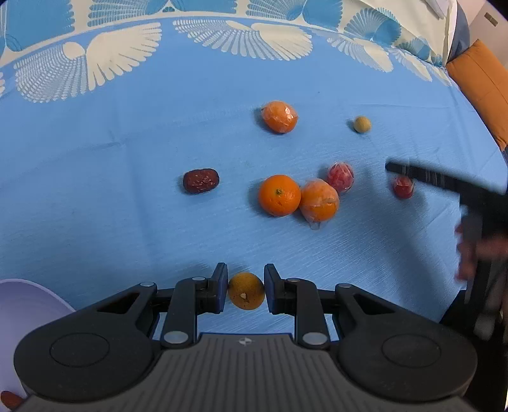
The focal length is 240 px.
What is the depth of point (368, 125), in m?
0.287
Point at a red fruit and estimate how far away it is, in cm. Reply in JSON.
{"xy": [341, 176], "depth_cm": 22.8}
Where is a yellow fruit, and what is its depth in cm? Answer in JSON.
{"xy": [246, 288], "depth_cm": 13.5}
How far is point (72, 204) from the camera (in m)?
0.178
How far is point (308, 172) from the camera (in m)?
0.244
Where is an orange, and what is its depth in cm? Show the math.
Location: (279, 195)
Opposite edges: (264, 180), (294, 210)
Span in pixels = √((294 − 264)² + (210 − 180)²) = 42 px
Real span ≈ 3.7 cm
Distance from the camera = focal length × real span / span in pixels = 240 × 3.7 / 42 = 21.1 cm
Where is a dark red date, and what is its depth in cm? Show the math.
Location: (200, 181)
Opposite edges: (183, 182), (219, 179)
Span in pixels = √((219 − 183)² + (182 − 179)²) = 36 px
Real span ≈ 3.2 cm
Distance from the camera = focal length × real span / span in pixels = 240 × 3.2 / 36 = 21.3 cm
